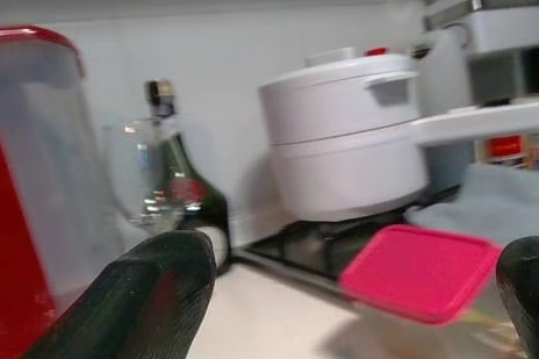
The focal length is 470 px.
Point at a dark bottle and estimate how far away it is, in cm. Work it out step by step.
Position in the image: (188, 189)
Edges: (148, 103), (227, 269)
Apparent size = √((227 − 148)² + (269 − 103)²) = 184 px
Actual size ≈ 21.9 cm
Depth = focal length × actual size / apparent size = 470 × 21.9 / 184 = 55.9 cm
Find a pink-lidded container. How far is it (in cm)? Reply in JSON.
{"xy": [423, 286], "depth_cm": 26.5}
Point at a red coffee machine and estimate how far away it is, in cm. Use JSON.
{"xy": [30, 228], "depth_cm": 36.6}
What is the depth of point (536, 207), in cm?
41.5
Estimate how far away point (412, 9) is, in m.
0.906
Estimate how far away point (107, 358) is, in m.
0.058
